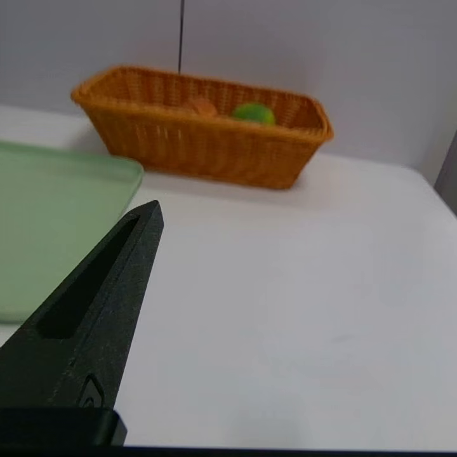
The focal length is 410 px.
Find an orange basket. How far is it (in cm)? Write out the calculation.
Pixel: (221, 148)
Opposite edges: (82, 108), (318, 147)
Span in the image = sqrt((318 - 82)^2 + (147 - 108)^2) = 239 px
Physical span: about 25.2 cm
Depth = focal length * physical span / span in the image = 410 * 25.2 / 239 = 43.2 cm
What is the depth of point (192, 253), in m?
0.367
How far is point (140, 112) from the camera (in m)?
0.425
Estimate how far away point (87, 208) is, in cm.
39.4
